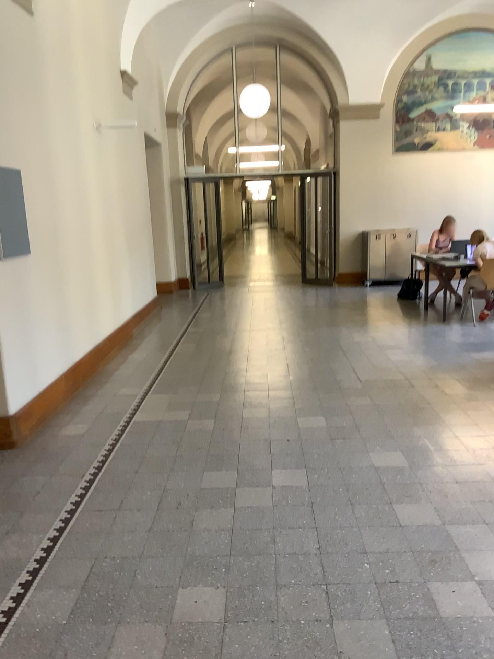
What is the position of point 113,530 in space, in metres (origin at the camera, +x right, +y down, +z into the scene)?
(-0.65, 1.02, 2.68)

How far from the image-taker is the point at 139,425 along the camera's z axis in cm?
398

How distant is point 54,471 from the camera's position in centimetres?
332

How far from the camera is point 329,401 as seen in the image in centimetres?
430

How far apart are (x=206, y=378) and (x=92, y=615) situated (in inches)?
115

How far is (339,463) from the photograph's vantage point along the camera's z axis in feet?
10.8

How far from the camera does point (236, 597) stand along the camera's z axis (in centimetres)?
218

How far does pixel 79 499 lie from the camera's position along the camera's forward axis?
9.74 ft

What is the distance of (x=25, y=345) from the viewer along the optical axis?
3.91 m

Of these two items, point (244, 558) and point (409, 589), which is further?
point (244, 558)

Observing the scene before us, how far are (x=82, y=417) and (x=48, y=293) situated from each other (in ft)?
3.31

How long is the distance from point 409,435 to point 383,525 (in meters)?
1.10

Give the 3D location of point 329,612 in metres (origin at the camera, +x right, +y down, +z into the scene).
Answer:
(0.32, 1.10, 2.08)

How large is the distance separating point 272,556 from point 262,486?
65 centimetres

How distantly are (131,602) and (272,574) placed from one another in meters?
0.58

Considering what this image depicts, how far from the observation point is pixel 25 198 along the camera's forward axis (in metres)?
3.89

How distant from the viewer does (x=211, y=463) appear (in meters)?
3.35

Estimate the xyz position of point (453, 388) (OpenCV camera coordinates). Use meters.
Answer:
(1.67, 0.54, 4.42)

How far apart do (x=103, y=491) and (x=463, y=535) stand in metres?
1.87
